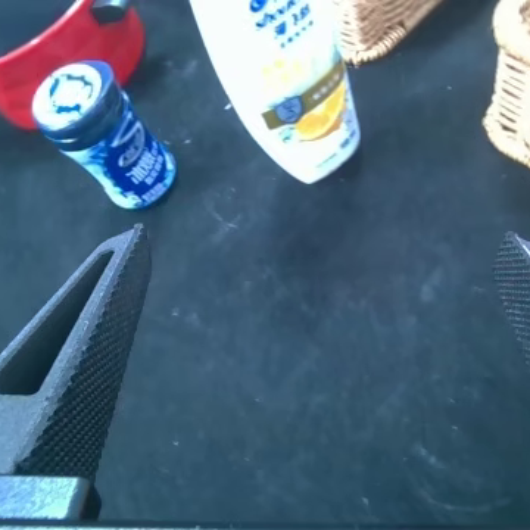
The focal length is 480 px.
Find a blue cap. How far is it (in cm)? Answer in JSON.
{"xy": [78, 100], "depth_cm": 24.8}
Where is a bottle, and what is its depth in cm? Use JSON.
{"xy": [268, 37], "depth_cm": 19.6}
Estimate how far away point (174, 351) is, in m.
0.258
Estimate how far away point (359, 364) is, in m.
0.228
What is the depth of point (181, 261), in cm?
28.2
